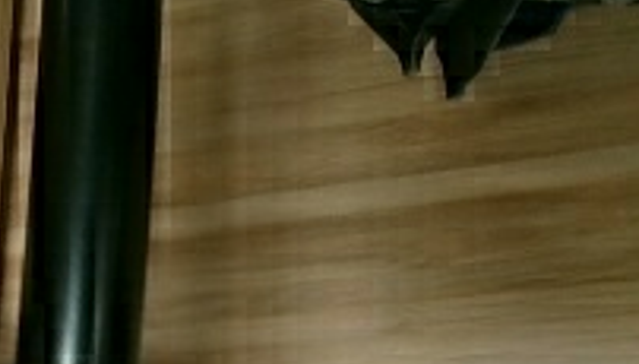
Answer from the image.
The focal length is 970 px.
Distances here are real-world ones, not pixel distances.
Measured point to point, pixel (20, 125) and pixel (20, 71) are 1.4 cm apart.
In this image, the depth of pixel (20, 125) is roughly 25.3 cm.
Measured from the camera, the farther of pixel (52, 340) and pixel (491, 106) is pixel (491, 106).
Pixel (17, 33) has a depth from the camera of 25.7 cm.
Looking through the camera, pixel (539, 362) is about 22.3 cm away.
